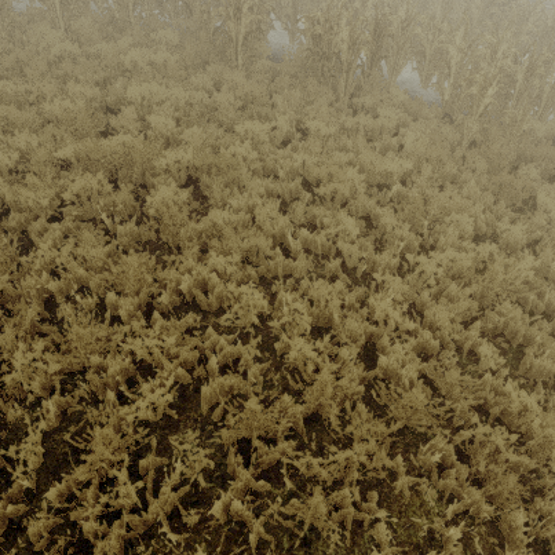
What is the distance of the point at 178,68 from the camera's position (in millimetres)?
8963

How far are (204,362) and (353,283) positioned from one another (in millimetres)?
2173

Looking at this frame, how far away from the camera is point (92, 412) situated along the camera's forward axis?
15.4ft

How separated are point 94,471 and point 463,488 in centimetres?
327

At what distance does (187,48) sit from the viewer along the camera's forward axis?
30.5 ft

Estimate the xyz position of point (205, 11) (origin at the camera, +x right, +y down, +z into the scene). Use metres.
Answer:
(-1.71, -6.36, 9.90)

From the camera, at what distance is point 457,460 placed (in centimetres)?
456

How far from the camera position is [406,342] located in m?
5.27

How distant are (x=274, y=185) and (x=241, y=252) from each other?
1632 millimetres

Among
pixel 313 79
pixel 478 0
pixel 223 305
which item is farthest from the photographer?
pixel 478 0

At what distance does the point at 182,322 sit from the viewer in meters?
5.21

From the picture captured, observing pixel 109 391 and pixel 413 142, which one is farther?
pixel 413 142

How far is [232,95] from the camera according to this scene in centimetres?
836

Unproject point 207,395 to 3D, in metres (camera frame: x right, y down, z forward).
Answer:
(-0.67, 1.14, 4.71)

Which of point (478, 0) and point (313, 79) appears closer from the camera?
point (313, 79)

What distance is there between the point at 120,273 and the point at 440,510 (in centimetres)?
428

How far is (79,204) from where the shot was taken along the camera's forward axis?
20.7 feet

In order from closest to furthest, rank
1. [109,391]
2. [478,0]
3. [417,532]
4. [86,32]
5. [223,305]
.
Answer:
[417,532] < [109,391] < [223,305] < [86,32] < [478,0]

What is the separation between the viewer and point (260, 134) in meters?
7.54

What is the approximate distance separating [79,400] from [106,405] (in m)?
0.67

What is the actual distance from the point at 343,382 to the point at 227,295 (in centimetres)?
170

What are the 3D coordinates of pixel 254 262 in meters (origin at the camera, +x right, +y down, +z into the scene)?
(-0.30, -0.25, 6.10)

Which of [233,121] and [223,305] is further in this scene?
[233,121]
